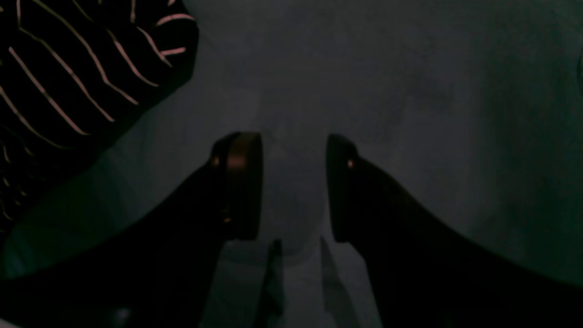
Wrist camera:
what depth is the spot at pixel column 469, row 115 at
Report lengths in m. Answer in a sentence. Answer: Along the camera's viewing axis, the spot at pixel column 469, row 115 is 0.178 metres out.
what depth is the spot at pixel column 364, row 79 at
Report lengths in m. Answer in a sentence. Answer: Along the camera's viewing axis, the spot at pixel column 364, row 79 is 0.196 metres out.
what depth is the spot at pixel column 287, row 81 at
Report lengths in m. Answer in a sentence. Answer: Along the camera's viewing axis, the spot at pixel column 287, row 81 is 0.209 metres out.
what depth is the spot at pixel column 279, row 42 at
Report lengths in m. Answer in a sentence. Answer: Along the camera's viewing axis, the spot at pixel column 279, row 42 is 0.214 metres out.
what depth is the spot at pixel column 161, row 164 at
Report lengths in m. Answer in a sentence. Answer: Along the camera's viewing axis, the spot at pixel column 161, row 164 is 0.227 metres out.
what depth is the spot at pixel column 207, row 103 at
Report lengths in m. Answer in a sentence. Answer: Along the camera's viewing axis, the spot at pixel column 207, row 103 is 0.223 metres out.
